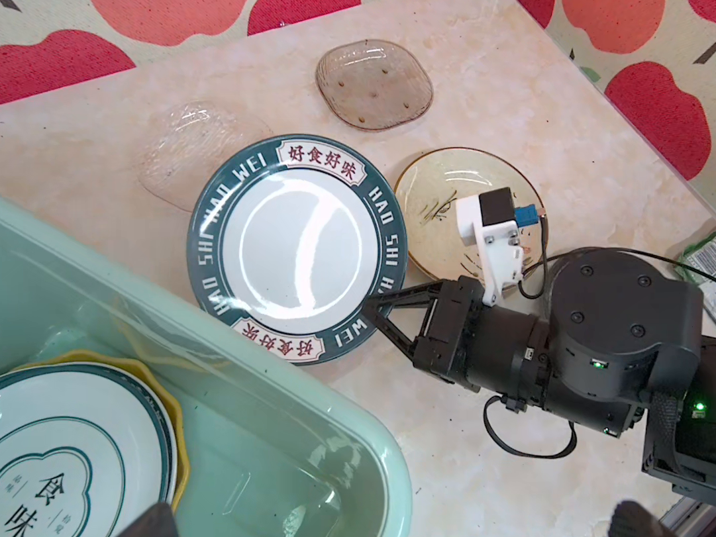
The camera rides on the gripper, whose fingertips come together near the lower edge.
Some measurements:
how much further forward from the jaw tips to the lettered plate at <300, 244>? 292 mm
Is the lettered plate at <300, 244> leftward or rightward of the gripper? Left
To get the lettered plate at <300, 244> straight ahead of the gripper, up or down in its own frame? Down
